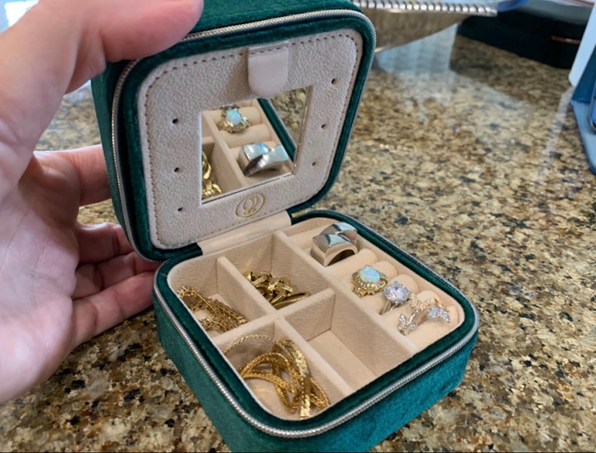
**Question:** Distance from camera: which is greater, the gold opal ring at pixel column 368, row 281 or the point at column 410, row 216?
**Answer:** the point at column 410, row 216

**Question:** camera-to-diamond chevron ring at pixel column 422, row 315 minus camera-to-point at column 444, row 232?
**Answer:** -0.072m

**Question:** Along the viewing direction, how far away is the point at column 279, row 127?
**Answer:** 0.311m

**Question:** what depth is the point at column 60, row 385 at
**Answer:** 0.278m

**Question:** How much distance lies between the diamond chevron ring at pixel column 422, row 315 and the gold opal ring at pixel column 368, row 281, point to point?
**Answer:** 0.024m

